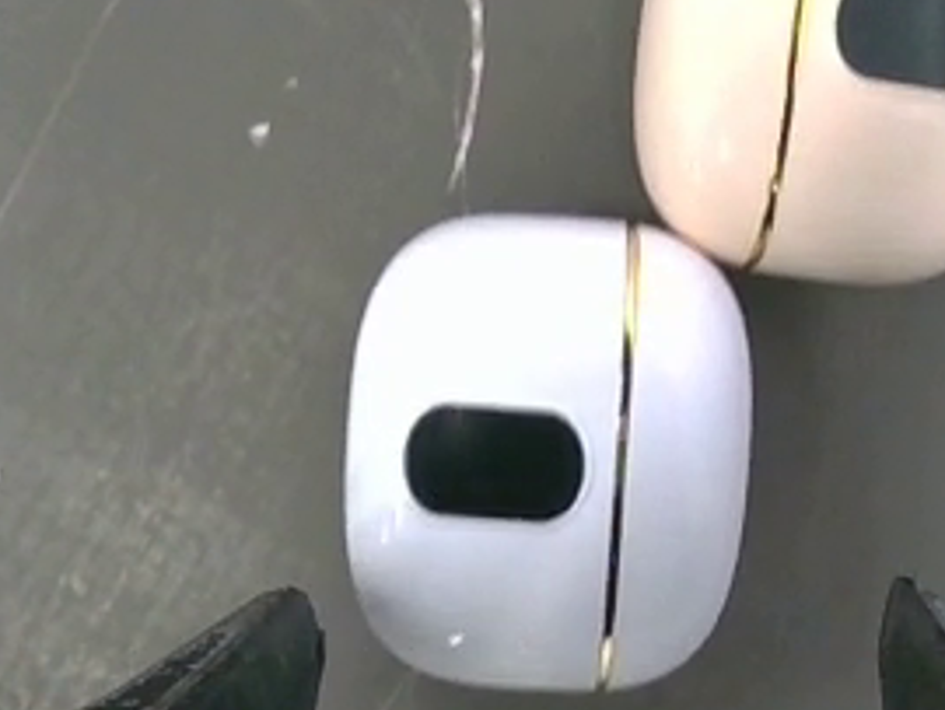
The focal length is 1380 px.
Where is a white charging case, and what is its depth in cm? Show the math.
Position in the image: (551, 365)
Endpoints: (534, 686), (561, 218)
Span in the image = √((561 − 534)² + (686 − 218)²) = 469 px
Actual span ≈ 5.2 cm
Depth = focal length × actual span / span in the image = 1380 × 5.2 / 469 = 15.3 cm
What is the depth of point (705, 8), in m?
0.146
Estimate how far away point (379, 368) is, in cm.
14.7
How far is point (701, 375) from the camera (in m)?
0.148
